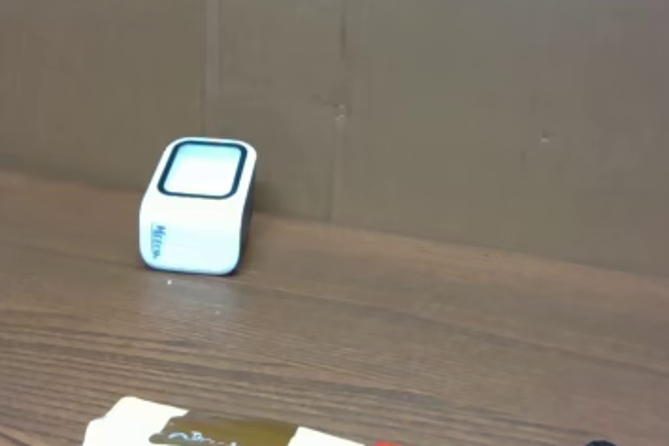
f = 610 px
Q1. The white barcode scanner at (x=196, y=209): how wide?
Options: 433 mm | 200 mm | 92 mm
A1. 92 mm

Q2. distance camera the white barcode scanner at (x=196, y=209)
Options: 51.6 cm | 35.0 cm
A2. 51.6 cm

